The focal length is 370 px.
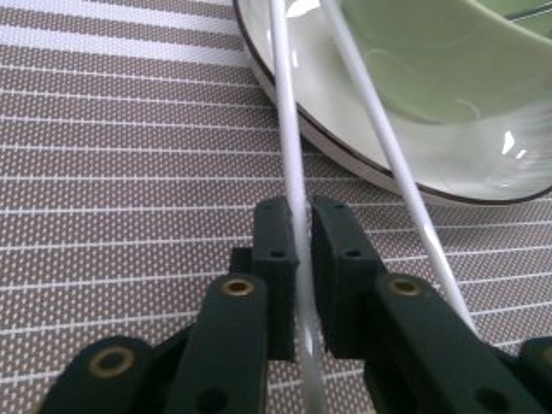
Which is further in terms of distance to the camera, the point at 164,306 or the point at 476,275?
the point at 476,275

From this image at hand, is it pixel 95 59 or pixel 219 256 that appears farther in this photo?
pixel 95 59

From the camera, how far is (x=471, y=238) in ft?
0.567

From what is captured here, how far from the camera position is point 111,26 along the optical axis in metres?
0.166

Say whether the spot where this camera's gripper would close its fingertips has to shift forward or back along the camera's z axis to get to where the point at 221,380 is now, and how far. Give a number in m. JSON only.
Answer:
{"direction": "back", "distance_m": 0.063}

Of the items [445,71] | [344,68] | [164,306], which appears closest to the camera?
[164,306]

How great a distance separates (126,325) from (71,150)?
0.067 meters

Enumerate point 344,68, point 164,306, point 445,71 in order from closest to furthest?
point 164,306 → point 445,71 → point 344,68

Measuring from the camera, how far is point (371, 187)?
0.169 metres

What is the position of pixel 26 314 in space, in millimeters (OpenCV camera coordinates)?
(-73, 32, 106)

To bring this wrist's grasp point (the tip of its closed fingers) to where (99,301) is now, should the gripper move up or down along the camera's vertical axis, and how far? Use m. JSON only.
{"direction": "down", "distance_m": 0.023}

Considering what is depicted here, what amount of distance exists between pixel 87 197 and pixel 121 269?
2.9 cm

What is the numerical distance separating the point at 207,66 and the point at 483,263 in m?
0.153

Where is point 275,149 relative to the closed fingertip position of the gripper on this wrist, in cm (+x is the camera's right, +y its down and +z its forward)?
(-0.6, -3.1, 4.9)

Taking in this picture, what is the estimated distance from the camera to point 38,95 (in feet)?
0.456

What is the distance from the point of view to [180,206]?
0.447ft

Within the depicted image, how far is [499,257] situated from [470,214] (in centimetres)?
2.3

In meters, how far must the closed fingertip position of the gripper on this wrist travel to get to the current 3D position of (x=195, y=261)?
0.039

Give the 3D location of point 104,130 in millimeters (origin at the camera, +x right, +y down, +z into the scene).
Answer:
(-66, -30, 141)

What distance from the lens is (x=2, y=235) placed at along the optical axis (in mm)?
113

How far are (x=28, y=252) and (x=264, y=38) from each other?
5.16 inches

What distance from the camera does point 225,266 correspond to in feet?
0.430

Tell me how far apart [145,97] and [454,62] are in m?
0.119

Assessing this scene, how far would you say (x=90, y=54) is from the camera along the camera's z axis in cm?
15.5

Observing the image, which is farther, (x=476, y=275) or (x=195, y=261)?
(x=476, y=275)

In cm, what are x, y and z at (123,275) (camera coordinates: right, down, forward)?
(-5.0, 2.2, 11.9)

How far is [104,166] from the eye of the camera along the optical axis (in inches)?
5.29
